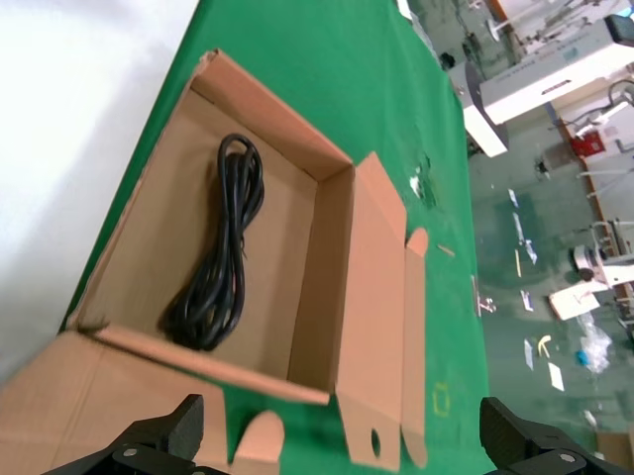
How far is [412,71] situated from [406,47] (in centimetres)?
6.1

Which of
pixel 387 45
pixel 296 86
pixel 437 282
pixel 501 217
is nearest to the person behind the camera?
pixel 296 86

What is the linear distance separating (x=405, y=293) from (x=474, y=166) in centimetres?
312.5

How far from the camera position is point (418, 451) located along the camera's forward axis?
43.6cm

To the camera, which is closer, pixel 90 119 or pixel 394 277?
pixel 90 119

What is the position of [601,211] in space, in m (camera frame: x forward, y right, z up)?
(5.991, 4.412, 0.451)

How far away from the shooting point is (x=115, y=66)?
299 millimetres

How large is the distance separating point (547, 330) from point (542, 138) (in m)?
3.425

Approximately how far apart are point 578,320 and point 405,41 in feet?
14.616

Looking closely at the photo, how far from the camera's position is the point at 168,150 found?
1.035ft

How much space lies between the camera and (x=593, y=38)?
2459 mm

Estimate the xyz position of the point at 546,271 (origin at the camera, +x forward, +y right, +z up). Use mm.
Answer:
(3915, 2309, -321)

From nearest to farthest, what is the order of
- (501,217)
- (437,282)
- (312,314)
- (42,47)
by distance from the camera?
(42,47)
(312,314)
(437,282)
(501,217)

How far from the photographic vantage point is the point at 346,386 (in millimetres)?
319

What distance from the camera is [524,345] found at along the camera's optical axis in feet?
9.651

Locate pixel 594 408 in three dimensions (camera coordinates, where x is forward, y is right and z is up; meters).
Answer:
(3.733, 2.684, -1.638)

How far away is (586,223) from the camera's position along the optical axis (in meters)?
5.957

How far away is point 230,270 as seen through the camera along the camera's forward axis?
0.273 metres

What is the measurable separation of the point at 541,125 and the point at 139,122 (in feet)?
22.136

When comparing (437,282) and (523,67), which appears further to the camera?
(523,67)

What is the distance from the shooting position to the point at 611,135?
20.156 feet

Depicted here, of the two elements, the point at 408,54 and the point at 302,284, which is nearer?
the point at 302,284

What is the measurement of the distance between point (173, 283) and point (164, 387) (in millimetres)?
76
